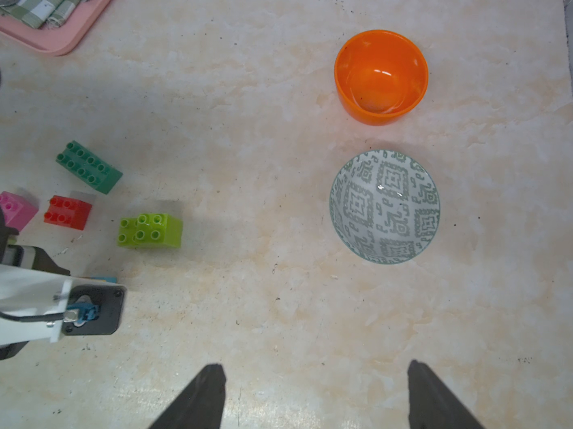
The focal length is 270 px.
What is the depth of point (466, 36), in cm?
39.7
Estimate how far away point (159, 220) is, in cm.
29.9
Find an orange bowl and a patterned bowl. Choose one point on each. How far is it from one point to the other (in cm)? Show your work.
Orange bowl: at (381, 69), depth ≈ 34.9 cm
Patterned bowl: at (383, 200), depth ≈ 32.5 cm
Gap in the image plane ≈ 15.8 cm
Depth gap = 34.9 − 32.5 = 2.4 cm
Total distance = √(gap in the image plane² + depth gap²) = √(15.8² + 2.4²) = 16.0 cm
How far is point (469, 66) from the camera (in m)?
0.39
